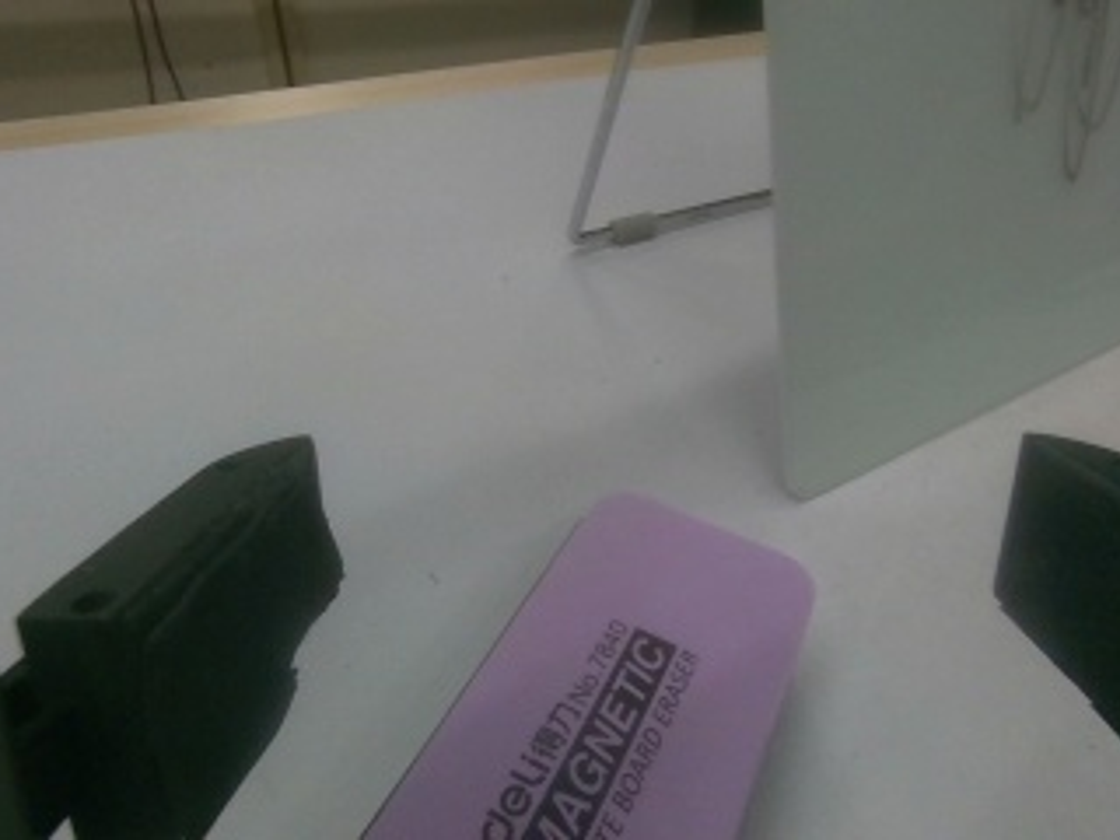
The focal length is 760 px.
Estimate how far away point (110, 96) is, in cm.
115.7
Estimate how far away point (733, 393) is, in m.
0.245
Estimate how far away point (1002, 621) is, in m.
0.186
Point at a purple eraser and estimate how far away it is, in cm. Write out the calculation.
Pixel: (600, 740)
Edge pixels: (486, 660), (755, 769)
Size in the image = sqrt((755 - 486)^2 + (769 - 660)^2) = 290 px
Actual size ≈ 4.9 cm
Depth = focal length * actual size / size in the image = 760 * 4.9 / 290 = 12.8 cm
